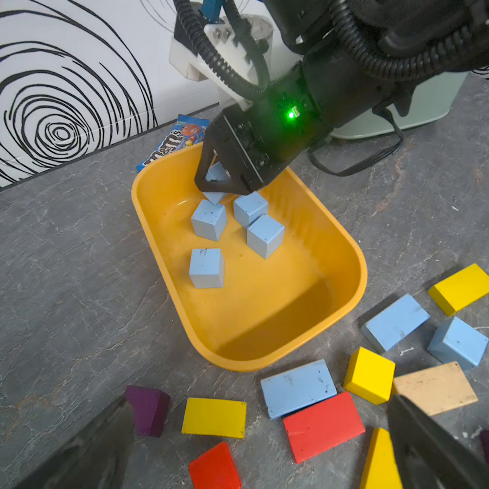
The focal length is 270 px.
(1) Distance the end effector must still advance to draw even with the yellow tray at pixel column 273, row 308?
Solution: Along where the gripper points, the separation between its tips and the yellow tray at pixel column 273, row 308 is 16.3 cm.
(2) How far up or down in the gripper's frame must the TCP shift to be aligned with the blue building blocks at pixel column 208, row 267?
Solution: The TCP, moving up or down in the gripper's own frame to center on the blue building blocks at pixel column 208, row 267, needs to go 5.4 cm down.
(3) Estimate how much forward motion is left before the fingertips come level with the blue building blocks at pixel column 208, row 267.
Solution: The blue building blocks at pixel column 208, row 267 lies ahead of the gripper tips, along the gripper axis, by 17.4 cm.
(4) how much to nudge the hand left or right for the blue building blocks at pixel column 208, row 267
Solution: I need to move sideways to line up with the blue building blocks at pixel column 208, row 267, and the move is 5.2 cm left.
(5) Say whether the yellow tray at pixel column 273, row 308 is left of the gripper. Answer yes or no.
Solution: No.
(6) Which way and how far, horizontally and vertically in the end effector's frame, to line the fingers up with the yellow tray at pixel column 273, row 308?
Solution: To line the gripper up with the yellow tray at pixel column 273, row 308 in its own frame, it should move 1.4 cm right and 9.4 cm down.
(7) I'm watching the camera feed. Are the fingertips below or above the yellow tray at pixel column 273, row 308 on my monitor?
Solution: The fingertips appear below the yellow tray at pixel column 273, row 308 in the shot.
